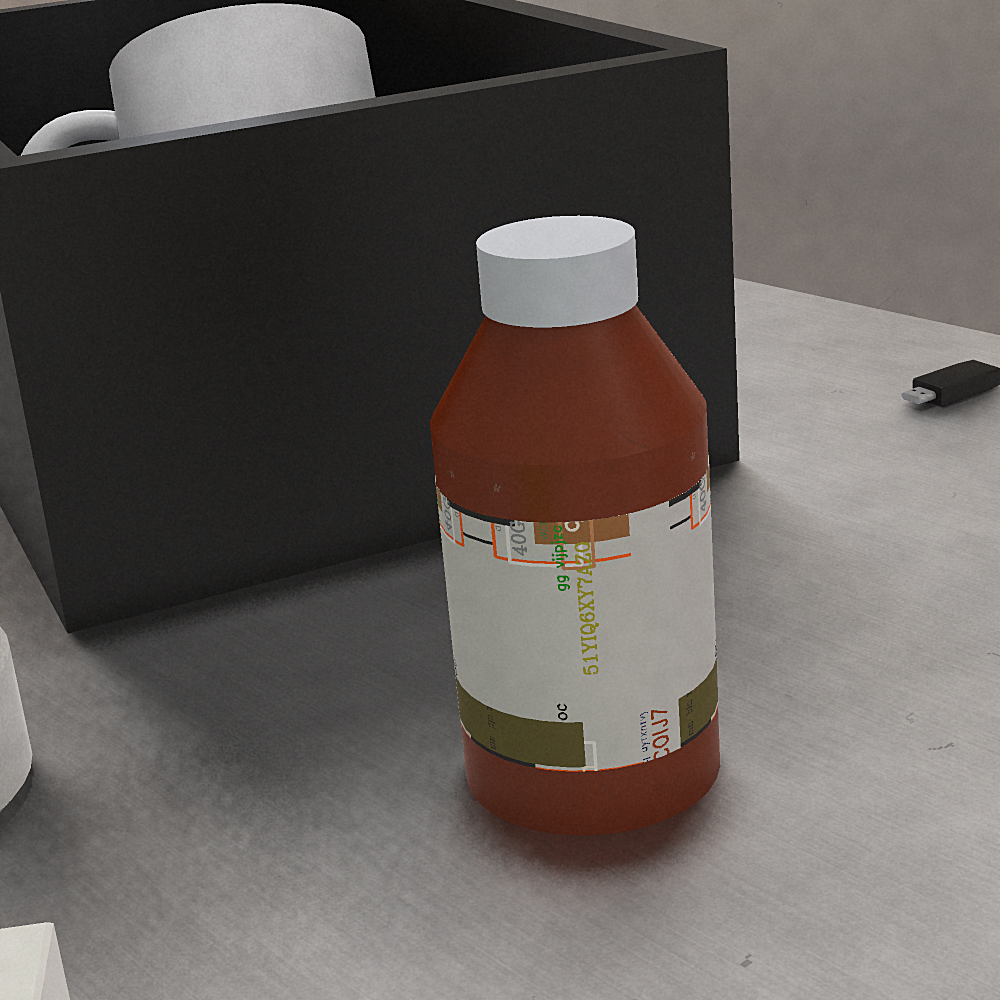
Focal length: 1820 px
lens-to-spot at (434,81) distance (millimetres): 657
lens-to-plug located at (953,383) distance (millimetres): 562
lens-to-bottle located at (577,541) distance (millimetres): 337
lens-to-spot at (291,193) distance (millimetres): 452
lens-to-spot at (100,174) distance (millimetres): 431
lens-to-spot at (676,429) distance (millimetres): 339
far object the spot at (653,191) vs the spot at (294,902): spot at (653,191)
